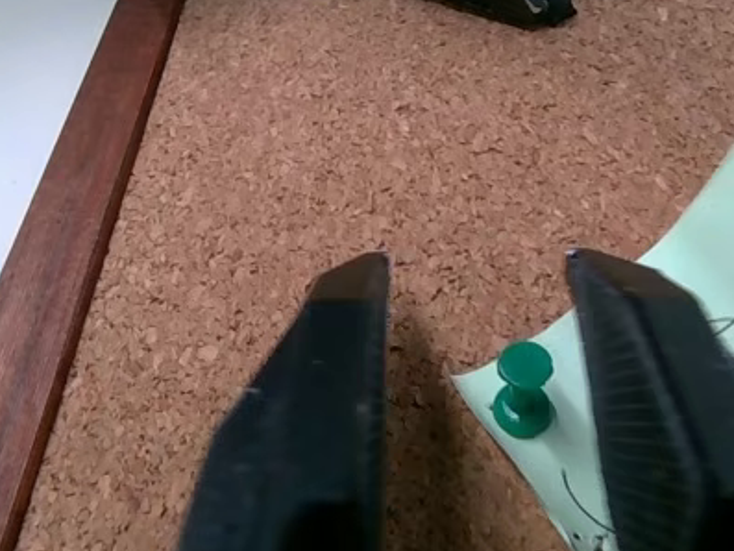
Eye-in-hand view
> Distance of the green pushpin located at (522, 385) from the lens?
approximately 3.4 inches
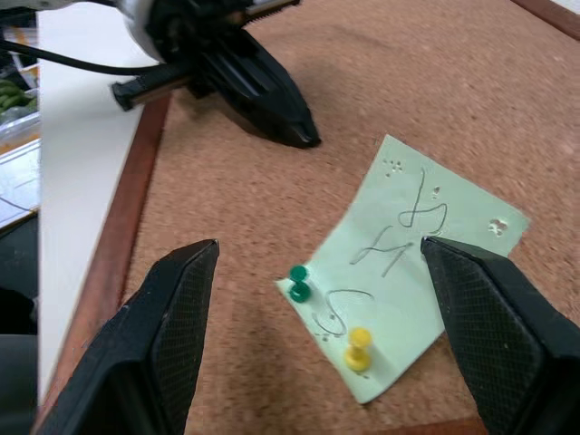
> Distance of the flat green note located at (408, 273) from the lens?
approximately 5.0 inches
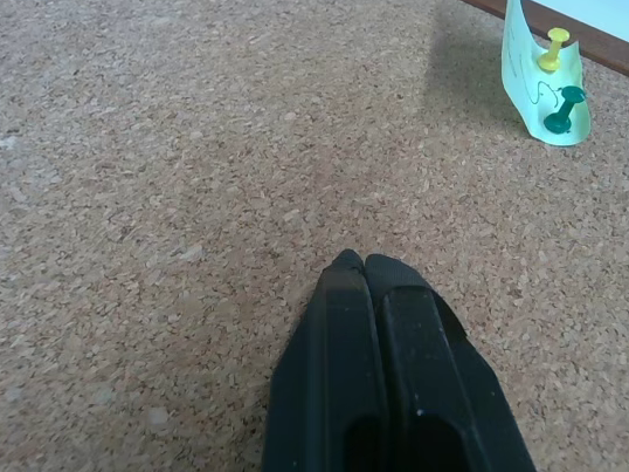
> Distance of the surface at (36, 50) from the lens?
approximately 5.6 inches
